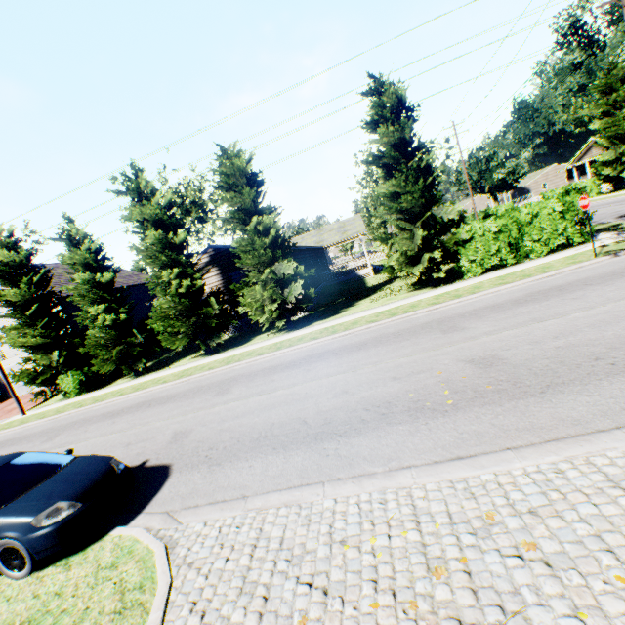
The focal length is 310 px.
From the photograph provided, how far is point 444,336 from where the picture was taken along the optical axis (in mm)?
9258

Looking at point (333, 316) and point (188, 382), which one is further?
point (333, 316)

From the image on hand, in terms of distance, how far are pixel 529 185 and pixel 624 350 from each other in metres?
86.5

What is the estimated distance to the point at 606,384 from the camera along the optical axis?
4914mm

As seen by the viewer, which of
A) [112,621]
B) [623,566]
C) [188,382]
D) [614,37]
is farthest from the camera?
[614,37]

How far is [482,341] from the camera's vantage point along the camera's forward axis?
804cm

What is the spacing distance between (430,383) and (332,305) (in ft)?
52.3

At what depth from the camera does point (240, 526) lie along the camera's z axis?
454 cm

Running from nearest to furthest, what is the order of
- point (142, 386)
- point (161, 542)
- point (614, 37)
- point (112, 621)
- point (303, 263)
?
point (112, 621)
point (161, 542)
point (142, 386)
point (303, 263)
point (614, 37)

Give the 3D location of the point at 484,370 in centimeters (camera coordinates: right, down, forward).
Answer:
(363, 122, 658)

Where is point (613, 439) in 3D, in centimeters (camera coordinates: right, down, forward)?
(374, 158, 388)

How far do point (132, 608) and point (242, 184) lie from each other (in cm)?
1728

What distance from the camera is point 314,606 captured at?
3.13m

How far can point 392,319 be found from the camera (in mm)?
12906

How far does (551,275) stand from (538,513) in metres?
11.2

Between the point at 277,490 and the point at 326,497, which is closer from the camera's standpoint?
the point at 326,497

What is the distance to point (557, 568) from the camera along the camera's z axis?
9.02 feet

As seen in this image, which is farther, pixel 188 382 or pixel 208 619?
pixel 188 382

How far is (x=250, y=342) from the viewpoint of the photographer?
1908 cm

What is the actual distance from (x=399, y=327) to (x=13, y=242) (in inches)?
975

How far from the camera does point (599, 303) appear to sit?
7.93 meters

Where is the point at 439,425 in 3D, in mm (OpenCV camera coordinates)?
(2162, 1913, 5301)

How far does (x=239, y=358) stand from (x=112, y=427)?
5613 millimetres
